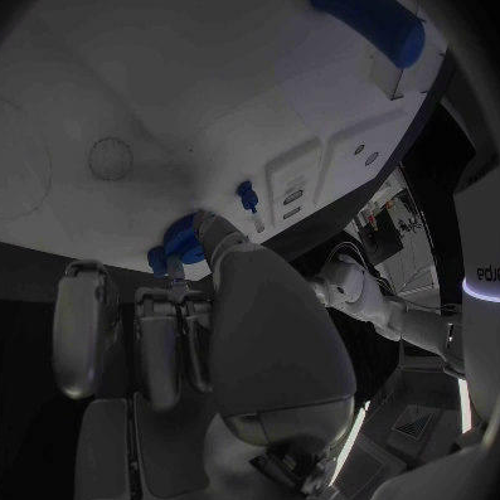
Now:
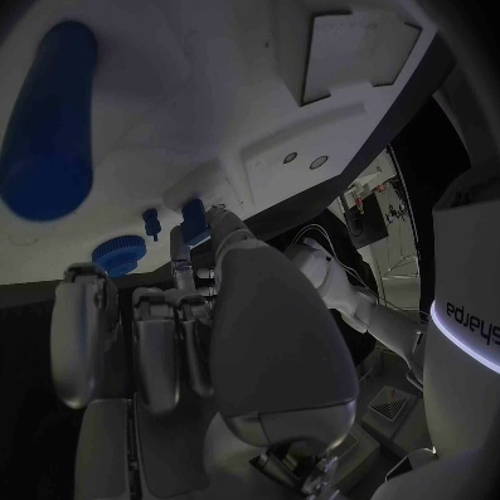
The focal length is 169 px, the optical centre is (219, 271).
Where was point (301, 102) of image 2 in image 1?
[392, 97]
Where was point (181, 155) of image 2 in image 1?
[303, 120]
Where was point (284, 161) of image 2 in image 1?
[354, 153]
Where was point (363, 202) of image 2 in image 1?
[376, 218]
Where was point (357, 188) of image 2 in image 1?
[369, 205]
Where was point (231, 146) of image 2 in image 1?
[331, 127]
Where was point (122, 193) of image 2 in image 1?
[245, 140]
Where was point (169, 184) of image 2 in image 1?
[280, 150]
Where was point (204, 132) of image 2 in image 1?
[325, 105]
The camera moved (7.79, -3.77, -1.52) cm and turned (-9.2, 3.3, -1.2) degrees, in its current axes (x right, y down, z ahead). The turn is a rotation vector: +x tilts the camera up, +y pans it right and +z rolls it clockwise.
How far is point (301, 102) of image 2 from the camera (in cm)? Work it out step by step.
Match in image 1: (392, 97)
Lens distortion: too large to triangulate
Estimated depth ≈ 5.9 cm
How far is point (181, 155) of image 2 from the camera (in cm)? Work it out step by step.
Match in image 1: (303, 120)
Lens distortion: too large to triangulate
Estimated depth ≈ 9.4 cm
